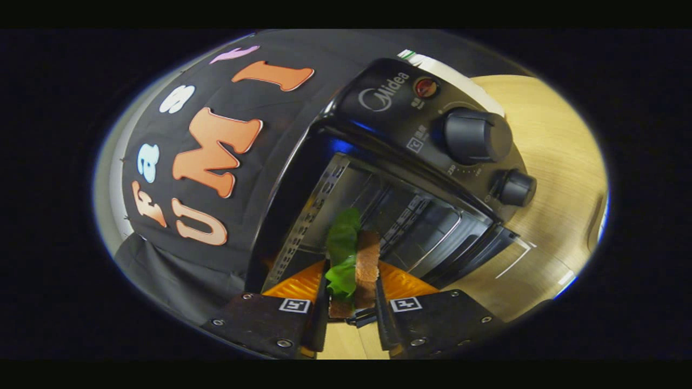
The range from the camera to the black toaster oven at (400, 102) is 6.5 centimetres.
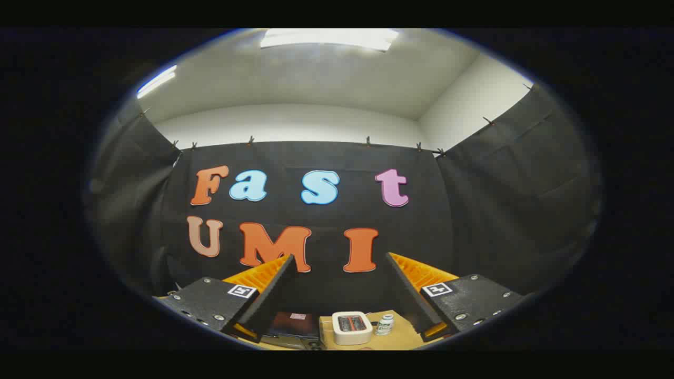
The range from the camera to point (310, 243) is 78.4 centimetres.
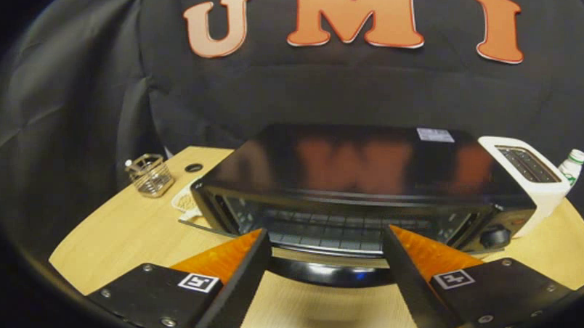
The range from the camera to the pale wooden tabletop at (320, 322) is 25.1 centimetres.
